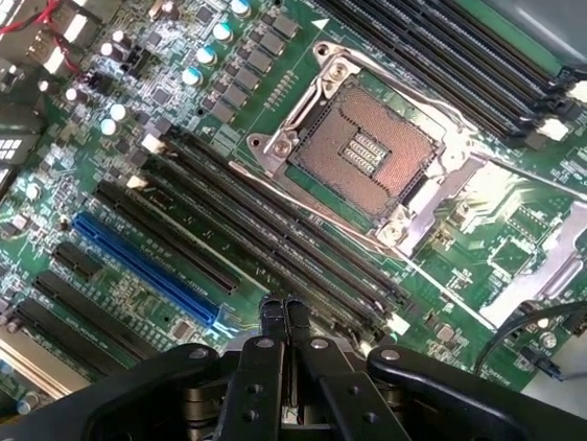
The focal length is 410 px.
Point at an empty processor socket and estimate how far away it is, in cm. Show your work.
Pixel: (369, 148)
Opposite edges: (318, 116), (412, 188)
Size in pixels = sqrt((412 - 318)**2 + (188 - 116)**2) = 118 px
True size ~ 5.9 cm
Distance from the camera = focal length * true size / size in pixels = 410 * 5.9 / 118 = 20.5 cm
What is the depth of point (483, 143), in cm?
20.0
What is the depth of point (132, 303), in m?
0.23
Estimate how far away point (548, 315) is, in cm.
18.3
